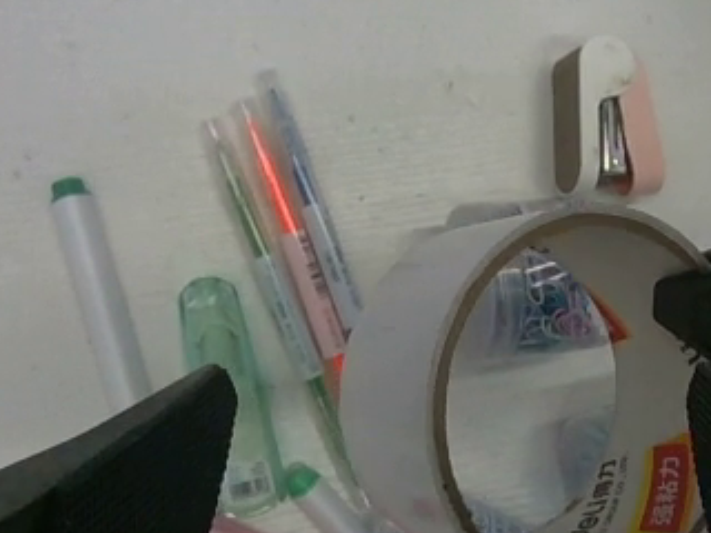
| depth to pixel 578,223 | 17.7 centimeters. |
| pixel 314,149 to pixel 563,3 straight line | 12.7 centimeters. |
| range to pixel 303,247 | 32.8 centimeters. |
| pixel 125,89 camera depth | 32.6 centimeters. |
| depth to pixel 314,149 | 33.8 centimeters. |
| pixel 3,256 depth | 31.3 centimeters. |
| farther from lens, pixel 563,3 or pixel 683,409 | Pixel 563,3. |
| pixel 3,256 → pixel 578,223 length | 21.3 centimeters. |
